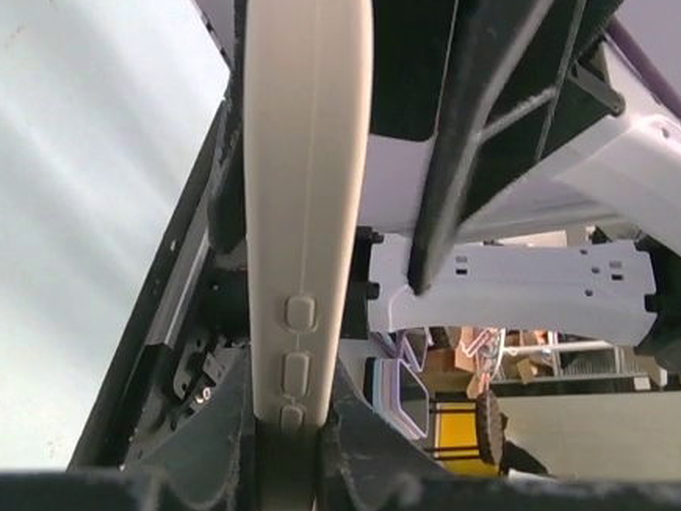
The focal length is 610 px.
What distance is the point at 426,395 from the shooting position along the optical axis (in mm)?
967

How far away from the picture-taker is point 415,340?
962 millimetres

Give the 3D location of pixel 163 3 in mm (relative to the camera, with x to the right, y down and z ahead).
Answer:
(-154, -217, 530)

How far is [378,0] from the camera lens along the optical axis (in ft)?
0.580

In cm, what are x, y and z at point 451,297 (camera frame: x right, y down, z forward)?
(7.9, 3.0, 44.4)

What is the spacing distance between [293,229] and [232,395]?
0.047m

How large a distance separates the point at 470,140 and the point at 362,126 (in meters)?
0.079

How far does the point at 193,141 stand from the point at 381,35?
1.285 feet

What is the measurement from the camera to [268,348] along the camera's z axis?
0.281 ft

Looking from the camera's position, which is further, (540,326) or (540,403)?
(540,403)

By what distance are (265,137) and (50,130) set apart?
0.374 metres

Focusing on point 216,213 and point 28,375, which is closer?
point 216,213

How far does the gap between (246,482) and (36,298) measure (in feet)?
1.051

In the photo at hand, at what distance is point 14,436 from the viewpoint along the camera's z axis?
0.325 metres

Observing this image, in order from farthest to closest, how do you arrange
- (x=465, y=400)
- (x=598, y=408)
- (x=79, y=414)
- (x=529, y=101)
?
(x=598, y=408)
(x=465, y=400)
(x=79, y=414)
(x=529, y=101)

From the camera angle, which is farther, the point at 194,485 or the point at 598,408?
the point at 598,408

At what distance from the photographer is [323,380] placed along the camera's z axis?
9.1 centimetres

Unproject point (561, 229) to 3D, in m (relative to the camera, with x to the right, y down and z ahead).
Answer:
(0.271, -0.031, 0.777)

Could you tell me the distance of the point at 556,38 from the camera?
0.164m

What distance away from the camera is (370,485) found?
0.070 m

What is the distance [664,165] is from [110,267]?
0.342 meters

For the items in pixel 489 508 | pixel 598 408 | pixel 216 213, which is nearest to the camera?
pixel 489 508

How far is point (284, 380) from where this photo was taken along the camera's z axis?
0.090 meters
